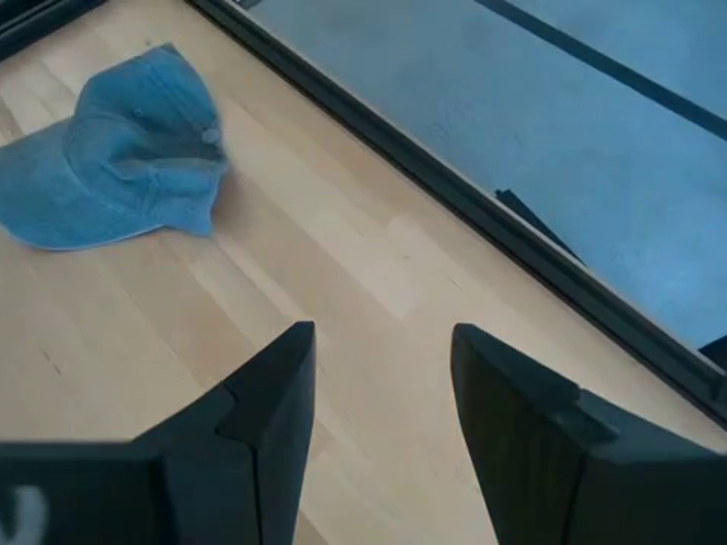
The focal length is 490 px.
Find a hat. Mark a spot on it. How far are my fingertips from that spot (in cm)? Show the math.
Where the fingertips would meet: at (387, 354), depth ≈ 10.9 cm
Hat: at (109, 176), depth ≈ 38.8 cm
Ahead = object depth - fingertip depth = 38.8 - 10.9 = 27.9 cm
Right of the fingertips ≈ -19.3 cm
Down from the fingertips ≈ -9.3 cm
Total distance = √(ahead² + right² + down²) = √(27.9² + (-19.3)² + (-9.3)²) = 35.2 cm
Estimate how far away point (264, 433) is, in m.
0.061
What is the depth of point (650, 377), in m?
0.347
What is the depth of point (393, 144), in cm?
43.8
